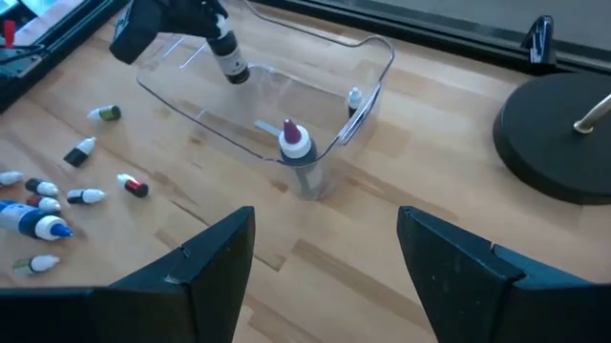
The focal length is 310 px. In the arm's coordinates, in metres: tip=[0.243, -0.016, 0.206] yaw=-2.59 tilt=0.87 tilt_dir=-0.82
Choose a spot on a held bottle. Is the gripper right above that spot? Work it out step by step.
Held bottle: pixel (230, 57)
Spot straight below the gripper: (366, 294)
Error right in the image ≈ -0.143 m
Error up in the image ≈ 0.278 m
Image right, in the arm's axes = (cos(yaw), sin(yaw)) = (cos(-2.59), sin(-2.59)) = (-0.852, -0.524)
Image up, in the arm's axes = (-sin(yaw), cos(yaw)) = (0.524, -0.852)
Move = error right * image right + error up * image up = -0.143 * (-0.852, -0.524) + 0.278 * (0.524, -0.852) = (0.268, -0.162) m
New position = tip + move = (0.243, -0.016) + (0.268, -0.162) = (0.511, -0.178) m
Distance to move = sqrt(0.268^2 + (-0.162)^2) = 0.313 m
Lined up (within 0.02 m)? 0.313 >= 0.02, so no
